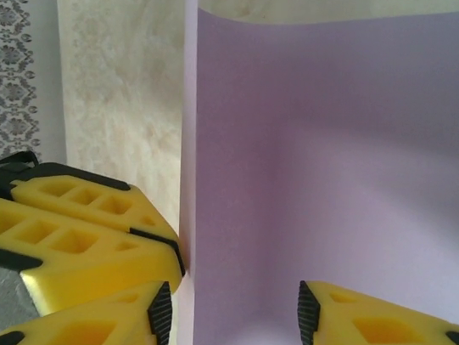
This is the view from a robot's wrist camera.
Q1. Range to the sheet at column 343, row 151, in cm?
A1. 13.2 centimetres

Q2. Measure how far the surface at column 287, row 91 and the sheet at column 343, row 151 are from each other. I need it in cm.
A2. 4.0 centimetres

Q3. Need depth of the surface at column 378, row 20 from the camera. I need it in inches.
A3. 4.5 inches

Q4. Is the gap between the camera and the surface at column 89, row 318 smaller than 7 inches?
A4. yes

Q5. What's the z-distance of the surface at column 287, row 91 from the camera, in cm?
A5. 15.2 centimetres

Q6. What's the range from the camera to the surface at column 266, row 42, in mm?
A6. 158 millimetres

